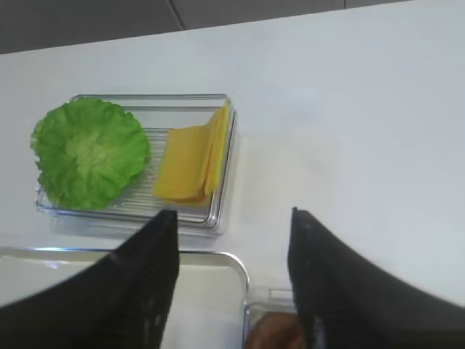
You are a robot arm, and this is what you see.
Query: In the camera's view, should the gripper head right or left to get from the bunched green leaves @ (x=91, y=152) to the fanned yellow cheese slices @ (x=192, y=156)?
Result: right
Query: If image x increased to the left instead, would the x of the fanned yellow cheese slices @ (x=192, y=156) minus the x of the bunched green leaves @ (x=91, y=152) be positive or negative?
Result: negative
